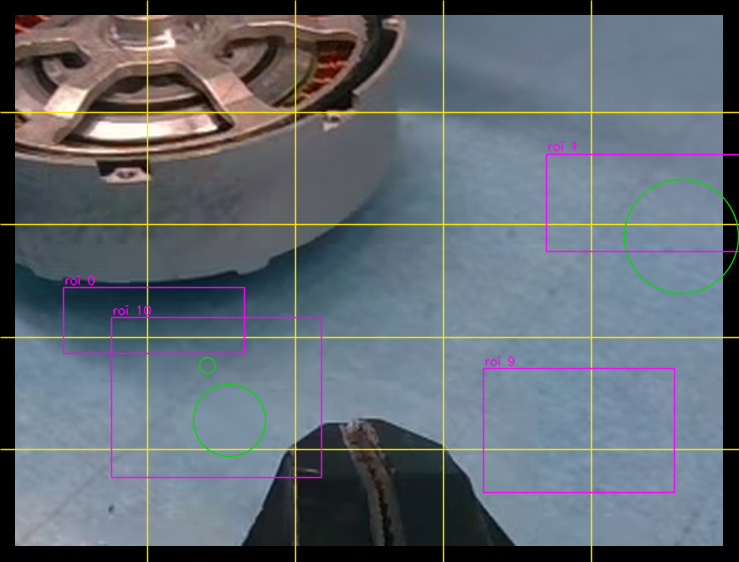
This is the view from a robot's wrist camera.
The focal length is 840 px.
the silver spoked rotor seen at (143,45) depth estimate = 6 inches.
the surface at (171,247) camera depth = 5 inches.
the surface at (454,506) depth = 3 inches.
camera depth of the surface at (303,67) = 6 inches.
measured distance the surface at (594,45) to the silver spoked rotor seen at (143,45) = 5 inches.
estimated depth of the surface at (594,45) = 9 inches.
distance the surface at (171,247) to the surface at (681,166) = 4 inches.
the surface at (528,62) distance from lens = 9 inches.
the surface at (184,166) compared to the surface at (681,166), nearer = The surface at (184,166).
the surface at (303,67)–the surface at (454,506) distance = 4 inches.
